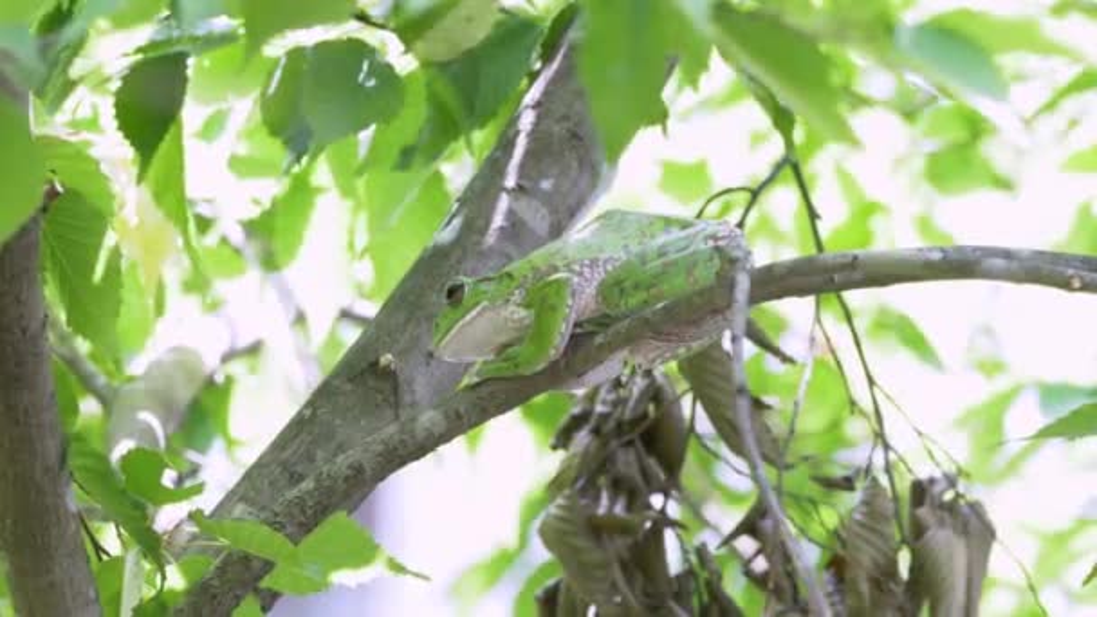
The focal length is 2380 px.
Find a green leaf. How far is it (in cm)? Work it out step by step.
Position in the image: (83, 269)
Edge pixels: (64, 193), (107, 354)
Size in pixels = sqrt((107 - 64)^2 + (354 - 193)^2) = 167 px
True size ≈ 3.4 cm
Depth = focal length * true size / size in pixels = 2380 * 3.4 / 167 = 48.5 cm
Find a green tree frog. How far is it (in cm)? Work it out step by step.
Position in the image: (578, 287)
Edge pixels: (433, 345), (737, 230)
Size in pixels = sqrt((737 - 433)^2 + (345 - 230)^2) = 325 px
True size ≈ 6.8 cm
Depth = focal length * true size / size in pixels = 2380 * 6.8 / 325 = 49.8 cm
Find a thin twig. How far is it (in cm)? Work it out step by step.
Position in the image: (859, 352)
Edge pixels: (798, 161), (906, 543)
Size in pixels = sqrt((906 - 798)^2 + (543 - 161)^2) = 397 px
True size ≈ 8.8 cm
Depth = focal length * true size / size in pixels = 2380 * 8.8 / 397 = 52.8 cm
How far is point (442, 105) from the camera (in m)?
0.519
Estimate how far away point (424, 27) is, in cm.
45.8
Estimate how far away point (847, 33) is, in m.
0.328
